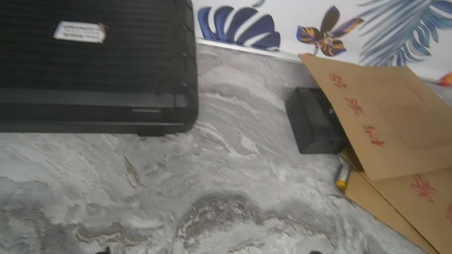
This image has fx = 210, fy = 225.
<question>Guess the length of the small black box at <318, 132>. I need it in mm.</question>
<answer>111 millimetres</answer>
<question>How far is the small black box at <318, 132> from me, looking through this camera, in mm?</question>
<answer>320 millimetres</answer>
